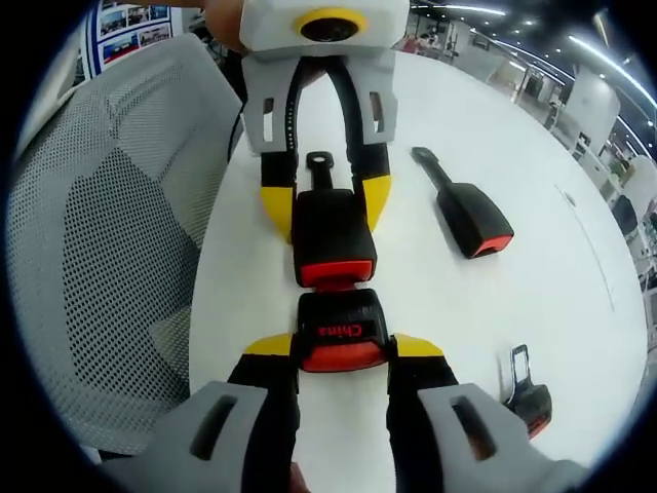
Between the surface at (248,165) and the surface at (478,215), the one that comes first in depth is the surface at (478,215).
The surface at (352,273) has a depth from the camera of 13.8 centimetres.
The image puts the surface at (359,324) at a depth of 11.6 centimetres.
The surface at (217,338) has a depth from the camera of 12.4 centimetres.
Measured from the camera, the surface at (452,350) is 12.7 centimetres away.
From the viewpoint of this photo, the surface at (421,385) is 6.3 centimetres away.
